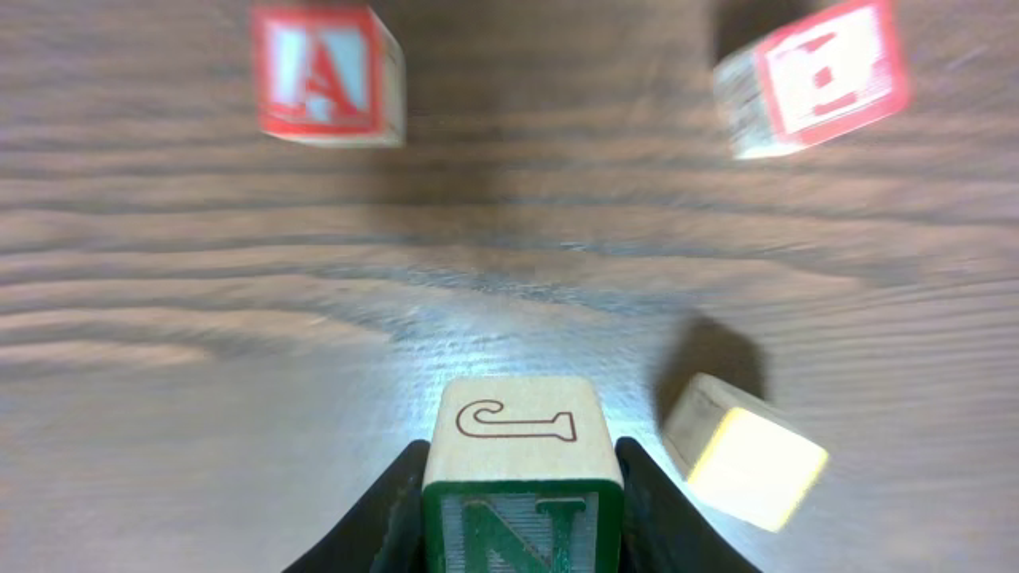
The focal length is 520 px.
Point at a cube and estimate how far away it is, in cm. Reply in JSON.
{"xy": [521, 470], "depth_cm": 7.4}
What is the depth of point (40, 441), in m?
0.177
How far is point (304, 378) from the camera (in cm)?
17.5
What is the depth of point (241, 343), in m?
0.172
